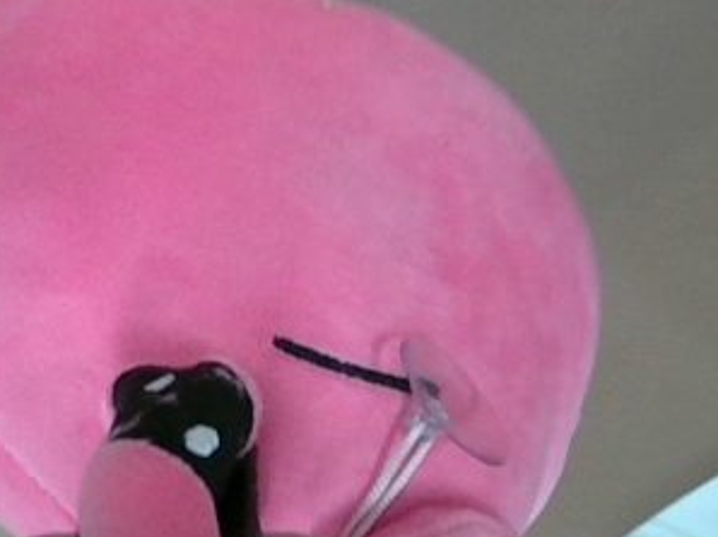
(1) The surface at <577, 116> vs the surface at <15, 254>: how much deeper into the scene is the first?
Solution: It's 305 mm farther away.
(2) From where this photo was taken, how far away is the surface at <473, 280>?
Solution: The surface at <473, 280> sits about 206 mm away.
(3) What's the camera depth reading for the surface at <1, 299>?
Solution: Somewhere near 186 mm.
(4) i need the depth for the surface at <259, 456>
Solution: I'd say 176 mm.
